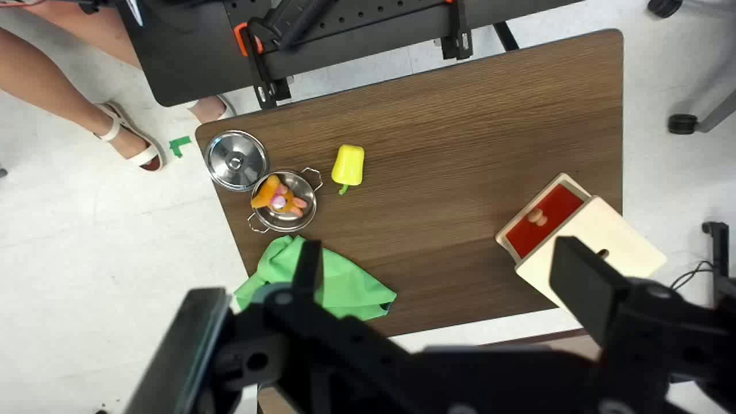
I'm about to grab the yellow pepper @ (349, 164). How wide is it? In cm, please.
4.5 cm
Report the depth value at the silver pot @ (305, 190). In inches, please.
26.0 in
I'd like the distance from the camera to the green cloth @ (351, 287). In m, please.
0.707 m
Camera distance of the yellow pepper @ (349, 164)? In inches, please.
23.5 in
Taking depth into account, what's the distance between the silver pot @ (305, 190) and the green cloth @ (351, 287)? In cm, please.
18.3 cm
